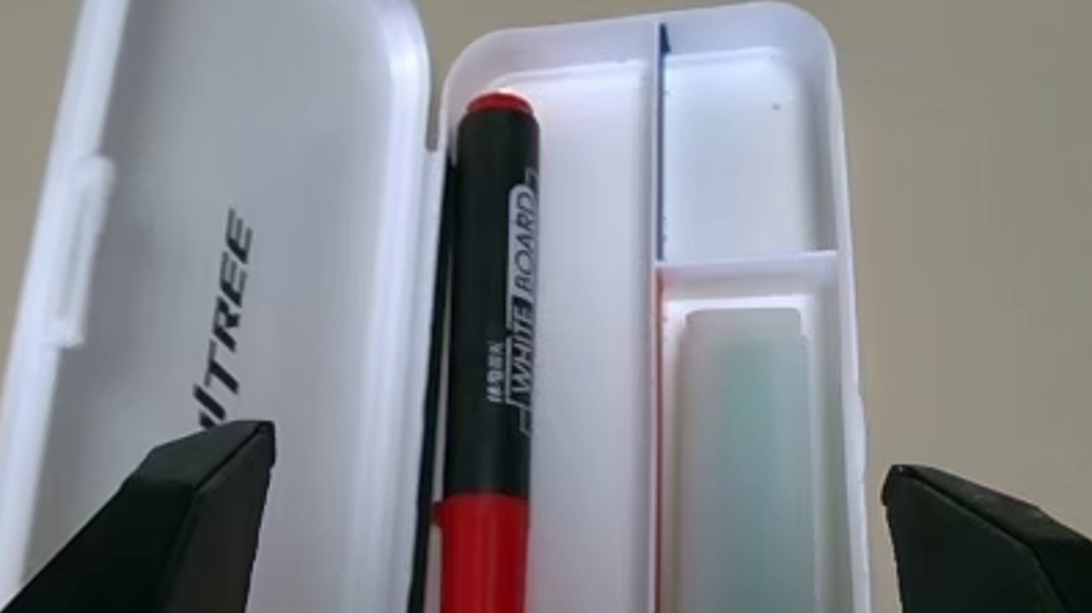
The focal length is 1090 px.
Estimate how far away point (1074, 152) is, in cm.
21.9
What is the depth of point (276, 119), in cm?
20.4
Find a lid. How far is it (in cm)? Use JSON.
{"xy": [235, 246], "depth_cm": 18.9}
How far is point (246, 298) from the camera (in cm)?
19.1
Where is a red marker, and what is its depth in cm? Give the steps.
Location: (490, 386)
Opposite edges: (451, 380), (533, 383)
Apparent span = sqrt((533 - 451)**2 + (383 - 380)**2) = 82 px
Real span ~ 1.7 cm
Distance = focal length * real span / apparent span = 1090 * 1.7 / 82 = 22.6 cm
